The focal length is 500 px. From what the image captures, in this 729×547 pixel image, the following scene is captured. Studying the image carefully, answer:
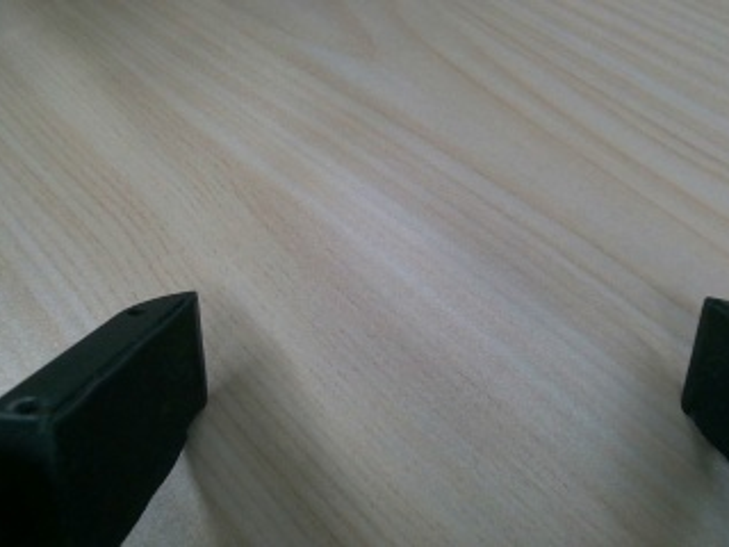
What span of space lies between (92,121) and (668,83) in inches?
6.17

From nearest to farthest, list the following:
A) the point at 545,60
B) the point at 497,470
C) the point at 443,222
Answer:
the point at 497,470
the point at 443,222
the point at 545,60

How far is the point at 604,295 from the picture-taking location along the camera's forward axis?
104mm

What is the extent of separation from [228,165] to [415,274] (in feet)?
0.183

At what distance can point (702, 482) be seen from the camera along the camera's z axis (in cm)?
8.6

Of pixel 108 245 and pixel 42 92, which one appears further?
pixel 42 92

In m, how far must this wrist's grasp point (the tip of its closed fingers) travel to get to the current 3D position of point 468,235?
0.019

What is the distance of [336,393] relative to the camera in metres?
0.099

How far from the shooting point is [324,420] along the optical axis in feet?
0.317

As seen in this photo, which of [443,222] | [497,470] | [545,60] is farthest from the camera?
[545,60]

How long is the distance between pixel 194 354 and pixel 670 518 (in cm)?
8.8

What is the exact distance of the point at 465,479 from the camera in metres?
0.090

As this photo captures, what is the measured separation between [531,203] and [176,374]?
3.35 inches

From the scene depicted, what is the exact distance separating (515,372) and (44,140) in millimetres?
132

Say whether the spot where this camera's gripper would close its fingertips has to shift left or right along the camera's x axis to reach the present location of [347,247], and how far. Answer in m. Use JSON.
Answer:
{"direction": "left", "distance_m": 0.019}

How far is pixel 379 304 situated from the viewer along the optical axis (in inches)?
4.20

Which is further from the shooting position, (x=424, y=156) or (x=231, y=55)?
(x=231, y=55)

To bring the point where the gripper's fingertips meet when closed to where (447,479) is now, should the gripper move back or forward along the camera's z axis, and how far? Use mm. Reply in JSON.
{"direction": "back", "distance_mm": 22}

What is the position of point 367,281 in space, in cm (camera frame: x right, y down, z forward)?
(0.1, 0.2, 10.9)

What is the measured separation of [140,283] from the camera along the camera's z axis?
0.370ft

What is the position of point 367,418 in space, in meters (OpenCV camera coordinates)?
(0.001, 0.028, 0.096)

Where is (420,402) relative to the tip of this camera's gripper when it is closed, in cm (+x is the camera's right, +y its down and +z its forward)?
(-0.4, 1.7, -1.5)

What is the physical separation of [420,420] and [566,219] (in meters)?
0.058

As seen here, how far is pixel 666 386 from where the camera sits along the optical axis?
0.095m

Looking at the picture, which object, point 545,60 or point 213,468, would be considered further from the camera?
point 545,60

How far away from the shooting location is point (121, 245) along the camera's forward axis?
118 millimetres

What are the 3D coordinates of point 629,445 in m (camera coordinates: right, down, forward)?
(0.050, 0.033, 0.090)
